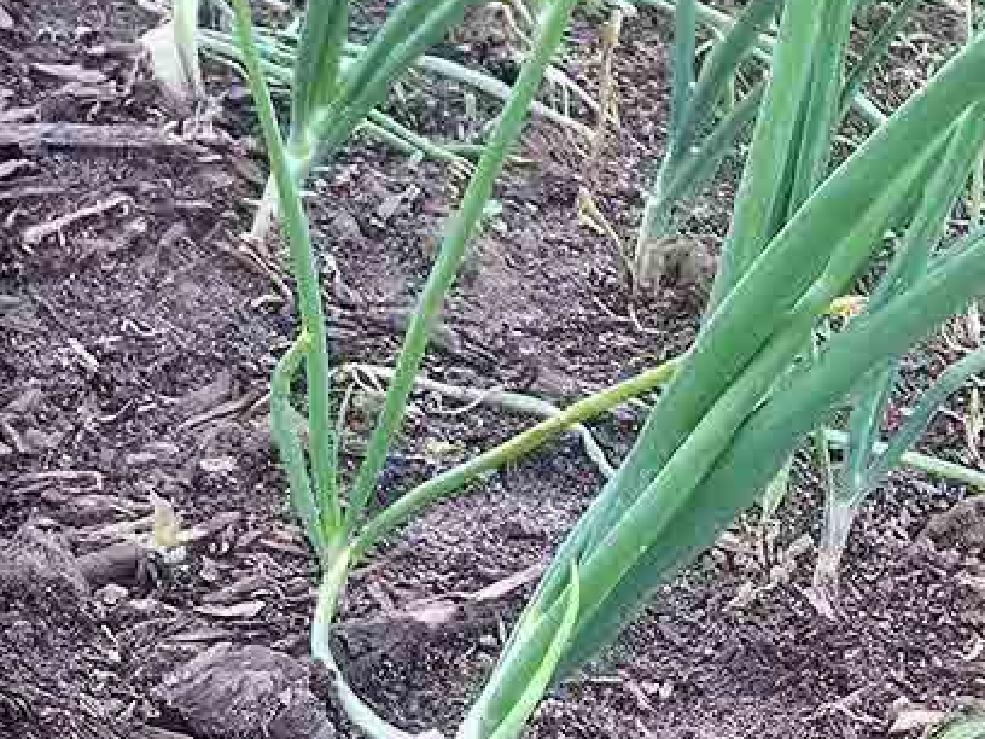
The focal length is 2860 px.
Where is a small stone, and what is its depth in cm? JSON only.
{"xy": [249, 701], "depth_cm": 84.1}
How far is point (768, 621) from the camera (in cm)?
93.5
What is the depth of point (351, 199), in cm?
110.5
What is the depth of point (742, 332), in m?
0.72
